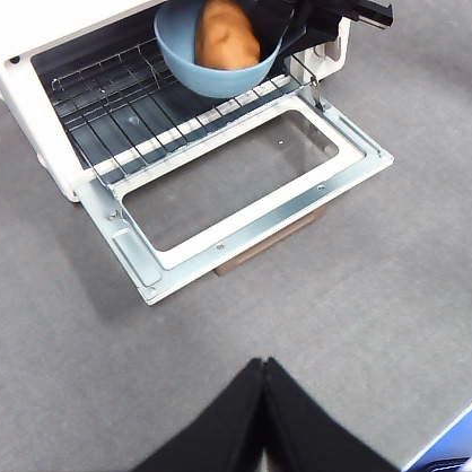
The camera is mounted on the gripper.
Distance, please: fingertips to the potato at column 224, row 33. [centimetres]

43.6 cm

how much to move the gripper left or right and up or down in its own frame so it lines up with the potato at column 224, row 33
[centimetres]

left: 3.7 cm; up: 11.1 cm

